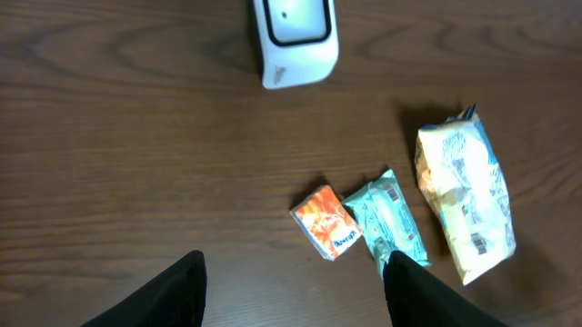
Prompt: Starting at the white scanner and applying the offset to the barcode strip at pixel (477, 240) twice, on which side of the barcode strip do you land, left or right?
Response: right

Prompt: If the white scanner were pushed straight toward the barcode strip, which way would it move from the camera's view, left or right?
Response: right

